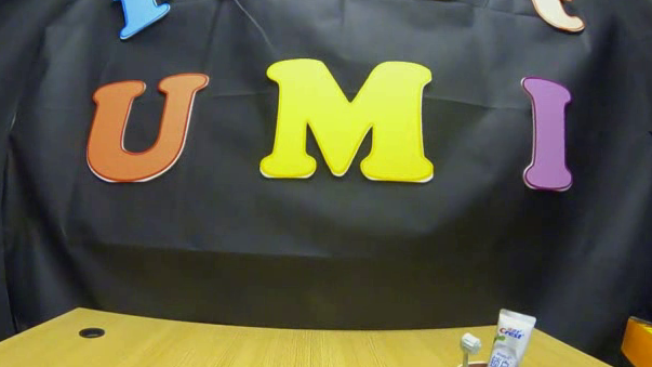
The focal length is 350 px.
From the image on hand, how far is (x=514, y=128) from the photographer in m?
0.564

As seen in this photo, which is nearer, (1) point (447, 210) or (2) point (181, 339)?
(2) point (181, 339)

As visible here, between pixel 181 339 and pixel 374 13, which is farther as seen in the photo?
pixel 374 13

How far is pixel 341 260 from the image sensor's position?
0.520 metres

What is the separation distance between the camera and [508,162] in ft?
1.820

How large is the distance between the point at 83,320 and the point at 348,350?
0.400 meters

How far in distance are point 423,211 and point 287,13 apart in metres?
0.489

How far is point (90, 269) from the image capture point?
0.494m

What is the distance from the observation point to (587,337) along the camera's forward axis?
491mm

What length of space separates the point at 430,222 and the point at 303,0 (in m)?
0.536

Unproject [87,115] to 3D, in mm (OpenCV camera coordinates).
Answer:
(-451, -177, 541)

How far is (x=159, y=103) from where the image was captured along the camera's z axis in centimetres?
55.4

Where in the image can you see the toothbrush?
(467, 349)

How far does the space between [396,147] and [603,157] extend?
474 millimetres

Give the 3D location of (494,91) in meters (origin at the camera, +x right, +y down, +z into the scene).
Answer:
(0.308, -0.211, 0.576)

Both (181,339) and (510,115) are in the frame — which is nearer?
(181,339)

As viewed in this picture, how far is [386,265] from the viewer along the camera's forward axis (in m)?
0.523

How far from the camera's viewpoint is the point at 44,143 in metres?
0.518
